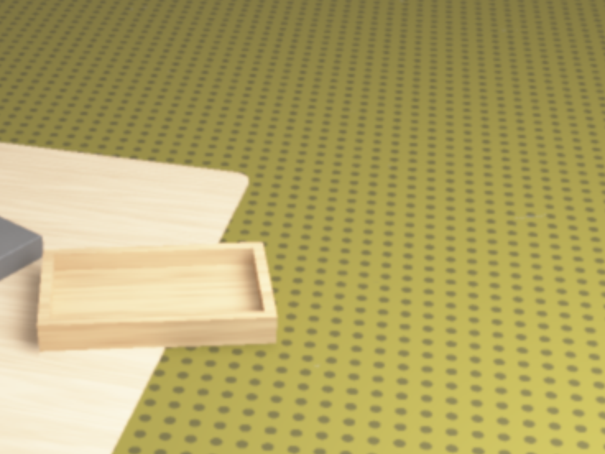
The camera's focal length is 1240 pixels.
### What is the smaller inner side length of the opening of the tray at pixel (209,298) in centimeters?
6.4 cm.

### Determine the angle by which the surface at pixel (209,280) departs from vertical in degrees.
90°.

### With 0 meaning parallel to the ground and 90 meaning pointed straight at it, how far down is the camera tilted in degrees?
30°.

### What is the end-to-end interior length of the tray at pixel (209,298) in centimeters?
11.2 cm.

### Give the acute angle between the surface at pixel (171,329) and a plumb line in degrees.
1°.

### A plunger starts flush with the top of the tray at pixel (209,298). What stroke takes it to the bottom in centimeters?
1.1 cm.

